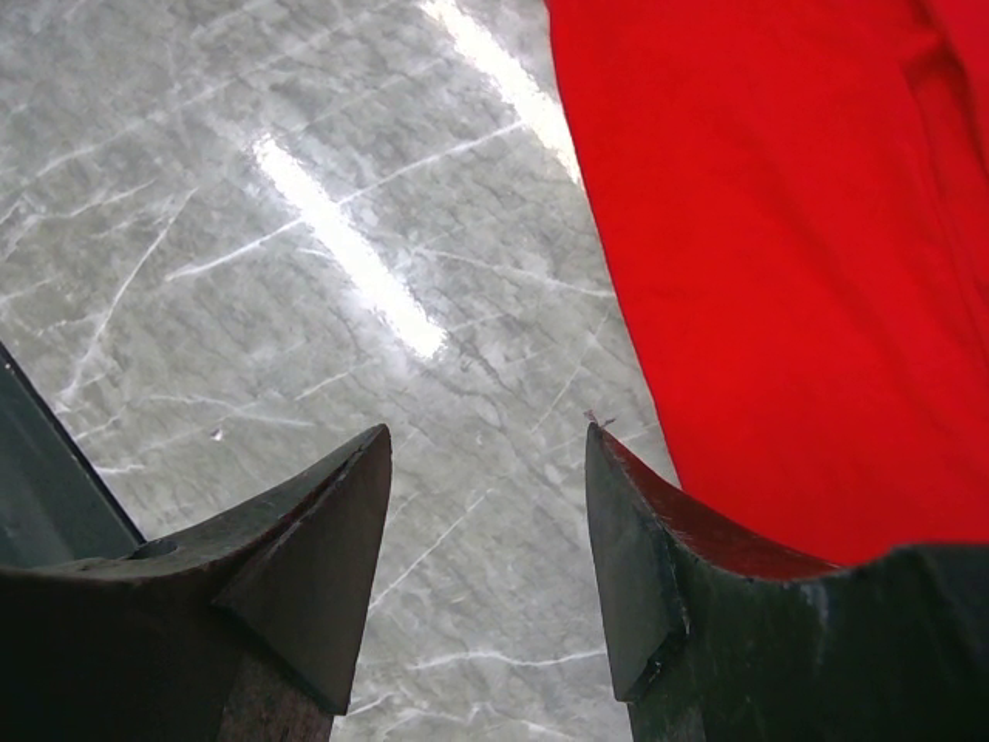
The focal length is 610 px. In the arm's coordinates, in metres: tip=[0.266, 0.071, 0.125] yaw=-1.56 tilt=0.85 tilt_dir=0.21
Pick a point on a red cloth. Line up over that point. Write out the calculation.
Red cloth: at (781, 153)
Going straight down, the gripper lands at: (557, 399)
Offset right in the image: about 0.086 m
Offset up in the image: about 0.096 m
Image right, in the arm's axes = (cos(yaw), sin(yaw)) = (cos(-1.56), sin(-1.56)) = (0.011, -1.000)
Image up, in the arm's axes = (-sin(yaw), cos(yaw)) = (1.000, 0.011)
Move = offset right * image right + offset up * image up = 0.086 * (0.011, -1.000) + 0.096 * (1.000, 0.011) = (0.097, -0.085) m
New position = tip + move = (0.266, 0.071) + (0.097, -0.085) = (0.363, -0.014) m
Distance to move = sqrt(0.097^2 + (-0.085)^2) = 0.129 m
Already lined up (within 0.02 m)? 0.129 >= 0.02, so no
